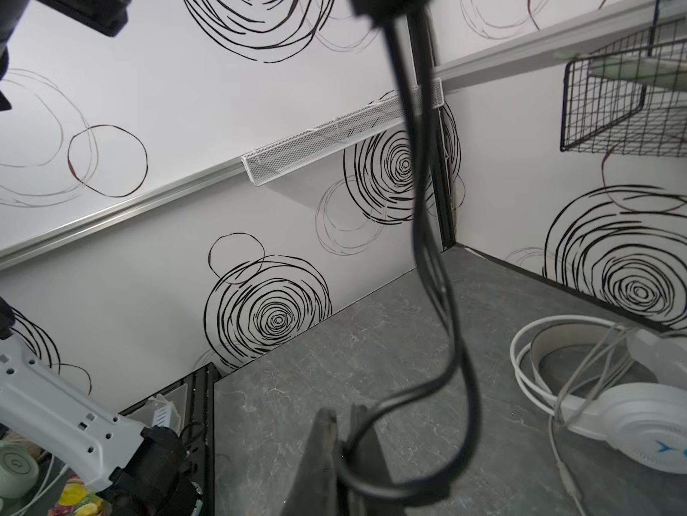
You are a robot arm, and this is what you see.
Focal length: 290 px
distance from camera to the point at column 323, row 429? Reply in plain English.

That's 0.081 m.

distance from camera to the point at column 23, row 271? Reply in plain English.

That's 0.519 m.

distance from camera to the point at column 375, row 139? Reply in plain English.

That's 0.713 m.

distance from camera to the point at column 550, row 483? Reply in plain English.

That's 0.341 m.

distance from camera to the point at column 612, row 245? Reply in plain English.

That's 0.511 m.

